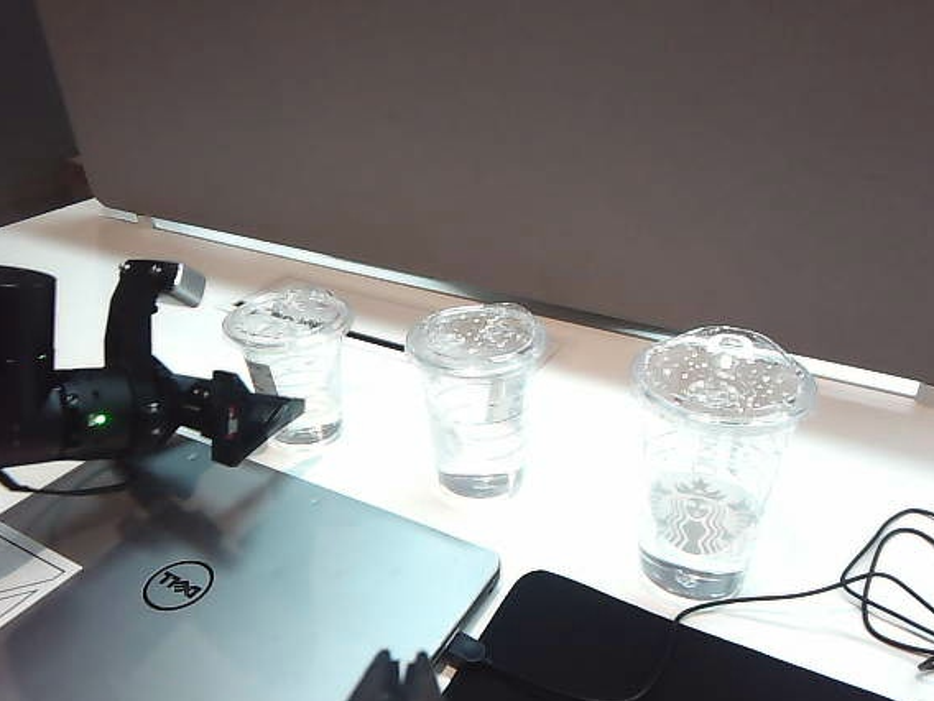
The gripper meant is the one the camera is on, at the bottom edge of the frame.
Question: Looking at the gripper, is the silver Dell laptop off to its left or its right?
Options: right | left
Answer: left

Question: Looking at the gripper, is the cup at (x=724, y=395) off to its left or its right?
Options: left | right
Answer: right

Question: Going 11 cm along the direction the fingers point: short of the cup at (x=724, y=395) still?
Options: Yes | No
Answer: Yes

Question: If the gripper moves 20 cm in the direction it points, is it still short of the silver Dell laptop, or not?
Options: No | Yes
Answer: Yes

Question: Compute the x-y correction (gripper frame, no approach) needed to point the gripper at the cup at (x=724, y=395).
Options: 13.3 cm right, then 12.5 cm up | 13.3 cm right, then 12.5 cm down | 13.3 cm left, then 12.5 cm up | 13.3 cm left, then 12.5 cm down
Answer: 13.3 cm right, then 12.5 cm down

